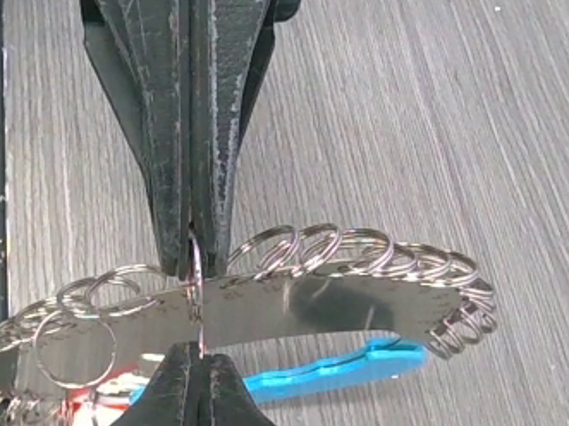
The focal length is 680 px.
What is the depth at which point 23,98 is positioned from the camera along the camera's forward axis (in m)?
0.340

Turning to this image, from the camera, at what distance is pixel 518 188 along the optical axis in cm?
37.1

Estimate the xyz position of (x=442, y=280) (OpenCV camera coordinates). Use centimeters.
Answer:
(4.0, 1.8, 17.7)

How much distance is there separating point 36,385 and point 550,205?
0.916ft

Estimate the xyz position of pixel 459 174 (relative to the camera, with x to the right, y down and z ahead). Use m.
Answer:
(0.091, -0.019, 0.368)

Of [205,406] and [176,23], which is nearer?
[205,406]

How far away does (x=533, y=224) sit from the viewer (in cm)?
36.3

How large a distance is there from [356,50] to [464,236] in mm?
122

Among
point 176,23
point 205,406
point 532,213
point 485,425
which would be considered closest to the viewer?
point 205,406

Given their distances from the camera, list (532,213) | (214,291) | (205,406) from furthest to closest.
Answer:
(532,213) → (214,291) → (205,406)

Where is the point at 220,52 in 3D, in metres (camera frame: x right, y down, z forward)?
(-0.013, -0.032, 0.139)

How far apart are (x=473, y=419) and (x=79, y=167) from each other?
221 mm

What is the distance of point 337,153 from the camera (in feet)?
1.181

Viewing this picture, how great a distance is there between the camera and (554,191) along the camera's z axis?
14.74 inches

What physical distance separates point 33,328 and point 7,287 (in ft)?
0.399

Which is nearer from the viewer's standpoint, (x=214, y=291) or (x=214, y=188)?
(x=214, y=188)

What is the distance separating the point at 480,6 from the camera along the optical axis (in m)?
0.427

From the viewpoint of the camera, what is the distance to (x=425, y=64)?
39.9cm

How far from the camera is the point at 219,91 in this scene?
0.461 feet

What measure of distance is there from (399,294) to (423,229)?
17.5 cm

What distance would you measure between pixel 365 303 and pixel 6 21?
0.278m

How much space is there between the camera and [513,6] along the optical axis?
17.01 inches

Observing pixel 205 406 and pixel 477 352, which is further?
pixel 477 352
